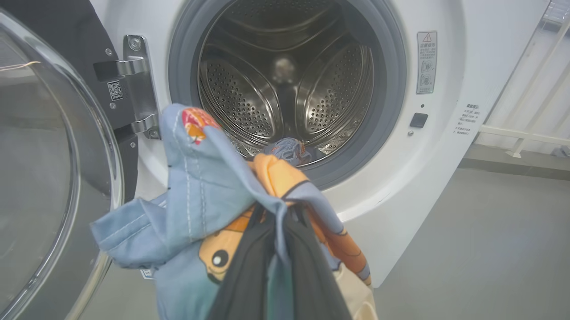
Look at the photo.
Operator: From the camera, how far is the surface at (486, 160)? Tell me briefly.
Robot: Around 119.4 cm.
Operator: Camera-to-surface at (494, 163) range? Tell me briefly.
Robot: Roughly 119.1 cm from the viewpoint.
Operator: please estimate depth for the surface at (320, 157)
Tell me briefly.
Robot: 43.0 cm, roughly.
